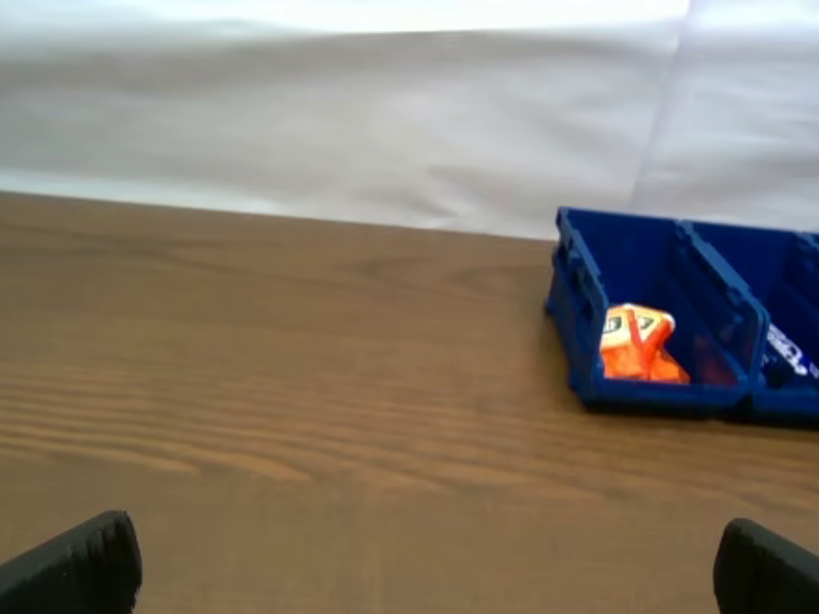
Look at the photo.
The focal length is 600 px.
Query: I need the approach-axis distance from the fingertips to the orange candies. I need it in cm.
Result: 27.9
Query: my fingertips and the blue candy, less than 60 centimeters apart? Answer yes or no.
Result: Yes
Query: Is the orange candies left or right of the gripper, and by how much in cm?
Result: 12.6 to the right
